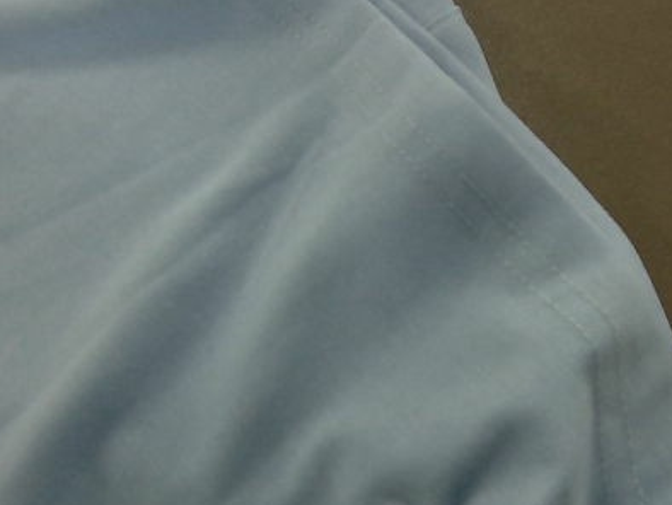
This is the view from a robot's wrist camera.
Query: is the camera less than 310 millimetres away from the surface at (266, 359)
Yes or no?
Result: yes
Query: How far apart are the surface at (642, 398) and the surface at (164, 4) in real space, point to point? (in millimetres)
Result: 165
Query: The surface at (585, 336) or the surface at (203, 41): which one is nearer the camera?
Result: surface at (585, 336)
